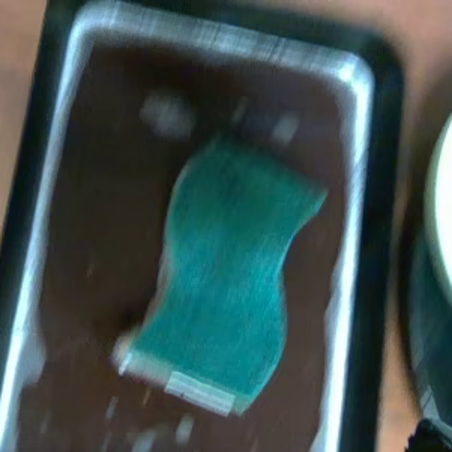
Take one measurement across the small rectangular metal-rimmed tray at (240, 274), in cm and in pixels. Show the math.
Physical span ≈ 21.7 cm
Edges: (1, 257), (385, 285)
Apparent span = √((385 - 1)² + (285 - 257)²) = 385 px
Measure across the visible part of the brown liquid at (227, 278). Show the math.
Physical span ≈ 15.9 cm
Edges: (47, 258), (329, 290)
Apparent span = √((329 - 47)² + (290 - 258)²) = 284 px
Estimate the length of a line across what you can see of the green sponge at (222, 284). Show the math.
Physical span ≈ 14.4 cm
Edges: (181, 397), (269, 158)
Apparent span = √((269 - 181)² + (397 - 158)²) = 255 px
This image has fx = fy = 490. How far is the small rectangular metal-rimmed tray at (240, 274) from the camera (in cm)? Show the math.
Distance from the camera = focal length · physical span / apparent span = 490 · 21.7 / 385 = 27.6 cm
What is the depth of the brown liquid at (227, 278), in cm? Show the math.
Distance from the camera = focal length · physical span / apparent span = 490 · 15.9 / 284 = 27.4 cm
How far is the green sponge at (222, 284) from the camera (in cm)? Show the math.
Distance from the camera = focal length · physical span / apparent span = 490 · 14.4 / 255 = 27.7 cm
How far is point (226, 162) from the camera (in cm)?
27.6
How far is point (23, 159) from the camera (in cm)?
26.6
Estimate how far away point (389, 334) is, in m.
0.28
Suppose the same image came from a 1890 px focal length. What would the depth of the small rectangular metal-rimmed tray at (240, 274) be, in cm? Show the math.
Distance from the camera = focal length · physical span / apparent span = 1890 · 21.7 / 385 = 106.5 cm
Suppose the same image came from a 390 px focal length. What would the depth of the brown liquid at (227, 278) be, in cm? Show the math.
Distance from the camera = focal length · physical span / apparent span = 390 · 15.9 / 284 = 21.8 cm
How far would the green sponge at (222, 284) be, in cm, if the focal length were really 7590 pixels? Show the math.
Distance from the camera = focal length · physical span / apparent span = 7590 · 14.4 / 255 = 428.6 cm
